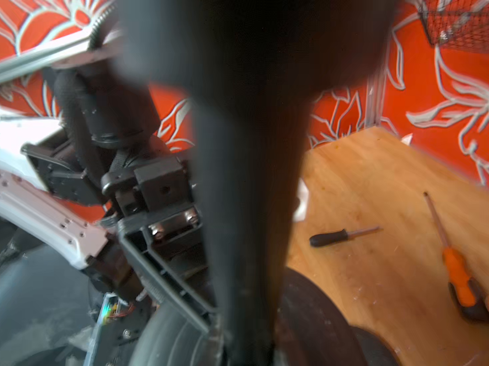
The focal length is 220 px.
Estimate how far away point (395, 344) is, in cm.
32.2
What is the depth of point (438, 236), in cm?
41.8
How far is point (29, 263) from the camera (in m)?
0.675
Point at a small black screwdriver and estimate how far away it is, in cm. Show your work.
Position in the image: (321, 239)
Endpoints: (309, 242), (380, 227)
Apparent size = √((380 − 309)² + (242 − 227)²) = 73 px
Real size ≈ 14.7 cm
Depth = focal length × real size / apparent size = 220 × 14.7 / 73 = 44.3 cm
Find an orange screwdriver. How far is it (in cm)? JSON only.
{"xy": [465, 289], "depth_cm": 32.0}
